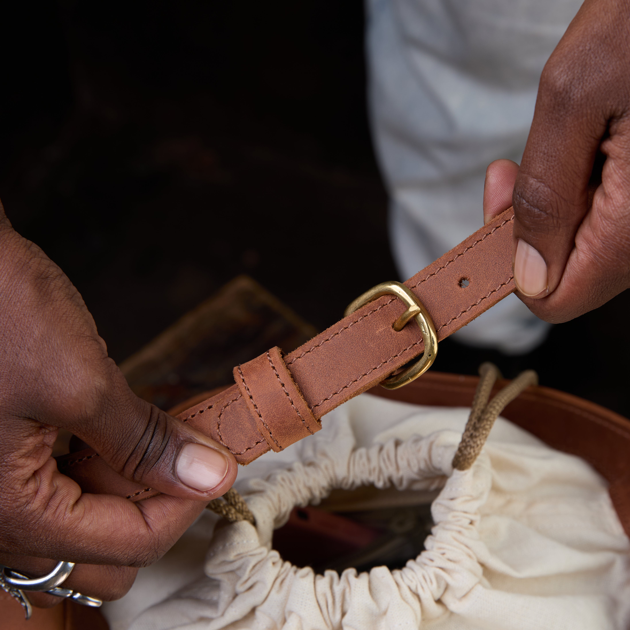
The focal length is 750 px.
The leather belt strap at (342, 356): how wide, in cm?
2.5 cm or so.

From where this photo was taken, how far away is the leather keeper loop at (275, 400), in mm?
About 271 mm from the camera.

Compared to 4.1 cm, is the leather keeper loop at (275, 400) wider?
No.

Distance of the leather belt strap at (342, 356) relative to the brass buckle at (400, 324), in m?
~0.024 m

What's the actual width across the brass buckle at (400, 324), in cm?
Around 3.1 cm, I'd say.

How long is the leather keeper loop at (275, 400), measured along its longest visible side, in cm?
around 3.3 cm

